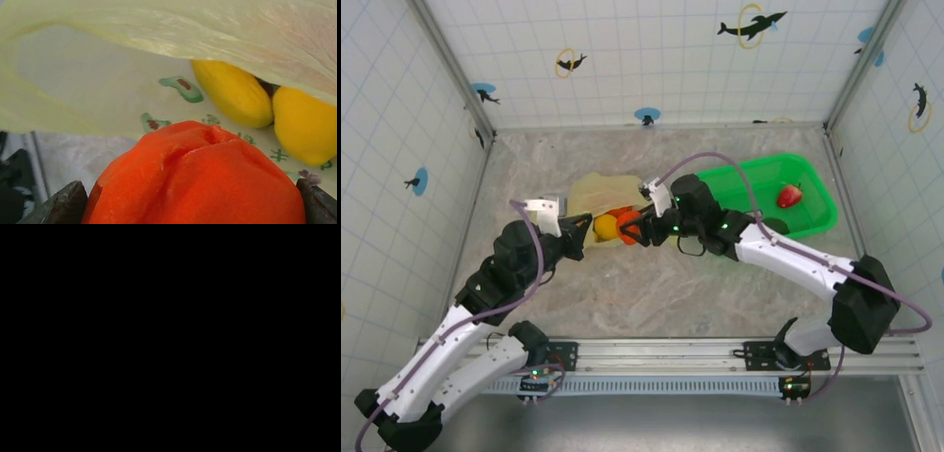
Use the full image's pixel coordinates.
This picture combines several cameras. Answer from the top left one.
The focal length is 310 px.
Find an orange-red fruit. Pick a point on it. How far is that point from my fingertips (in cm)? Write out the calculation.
Where the fingertips would meet: pixel (189, 197), depth ≈ 9.5 cm
Orange-red fruit: pixel (192, 203), depth ≈ 7.3 cm
Ahead = object depth - fingertip depth = 7.3 - 9.5 = -2.2 cm
Right of the fingertips ≈ 0.0 cm
Down from the fingertips ≈ -0.7 cm
Distance = √(ahead² + right² + down²) = √((-2.2)² + 0.0² + (-0.7)²) = 2.3 cm
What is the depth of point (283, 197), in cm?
8.0
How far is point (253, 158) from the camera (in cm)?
8.8
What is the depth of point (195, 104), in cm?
38.1
